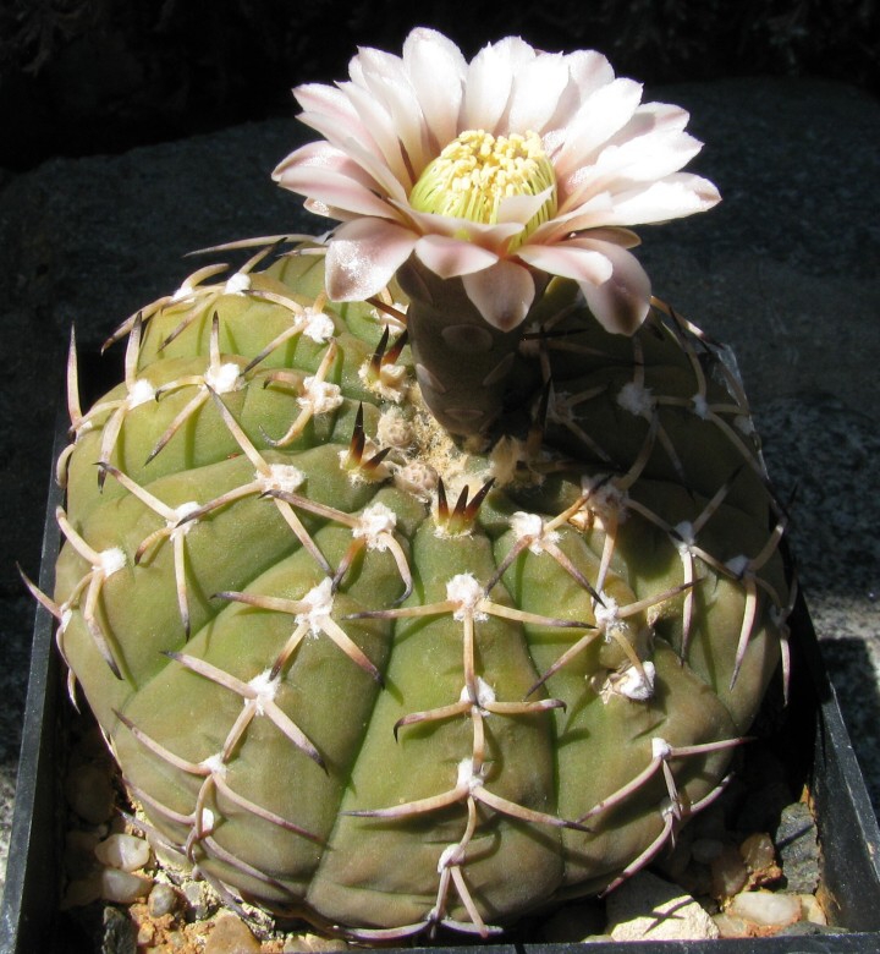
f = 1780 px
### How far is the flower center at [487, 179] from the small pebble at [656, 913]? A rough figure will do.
about 11 cm

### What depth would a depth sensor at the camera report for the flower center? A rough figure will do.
about 20 cm

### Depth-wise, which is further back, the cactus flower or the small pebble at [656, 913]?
the small pebble

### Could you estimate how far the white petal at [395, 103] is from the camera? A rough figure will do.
about 20 cm

